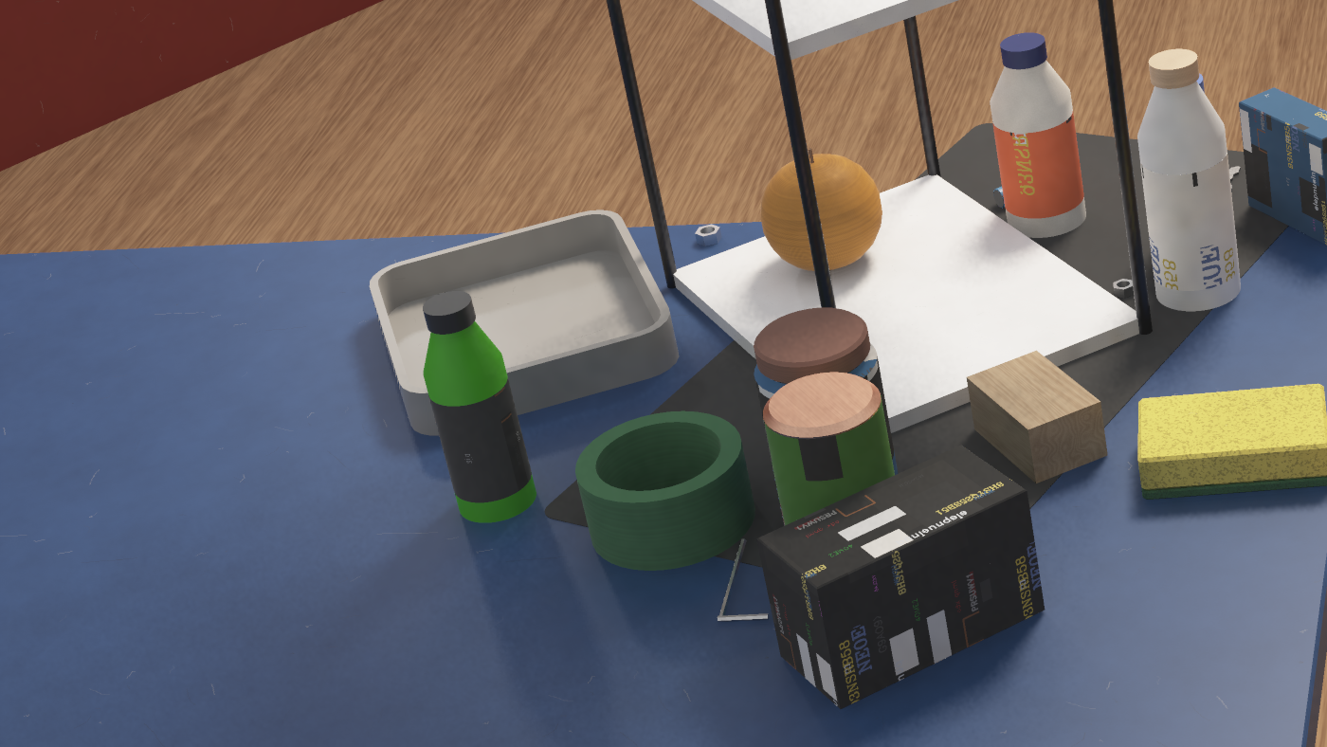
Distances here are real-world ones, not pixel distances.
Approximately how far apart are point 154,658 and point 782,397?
0.418m

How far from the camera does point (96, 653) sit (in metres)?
1.710

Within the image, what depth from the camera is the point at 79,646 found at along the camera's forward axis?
172.1 cm

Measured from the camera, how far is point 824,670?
1.518 m

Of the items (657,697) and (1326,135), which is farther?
(1326,135)

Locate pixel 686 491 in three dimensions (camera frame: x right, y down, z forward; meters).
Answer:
(0.013, 0.069, 1.649)

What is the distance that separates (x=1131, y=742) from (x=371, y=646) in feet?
1.514

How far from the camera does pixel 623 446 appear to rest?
1.722 meters

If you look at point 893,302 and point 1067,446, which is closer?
point 1067,446

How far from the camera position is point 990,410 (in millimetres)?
1703

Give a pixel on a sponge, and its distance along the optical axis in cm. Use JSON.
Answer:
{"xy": [1232, 442], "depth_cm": 162.3}

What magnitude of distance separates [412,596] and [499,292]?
1.226ft

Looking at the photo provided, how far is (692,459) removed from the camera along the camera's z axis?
1731mm

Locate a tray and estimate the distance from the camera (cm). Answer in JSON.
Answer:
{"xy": [536, 310], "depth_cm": 198.2}

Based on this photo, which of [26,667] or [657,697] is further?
[26,667]

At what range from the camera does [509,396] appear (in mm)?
1732

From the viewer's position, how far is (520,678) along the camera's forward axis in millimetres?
1603

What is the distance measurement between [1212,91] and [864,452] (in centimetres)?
280.2

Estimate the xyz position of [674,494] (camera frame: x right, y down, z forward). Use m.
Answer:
(0.006, 0.070, 1.649)
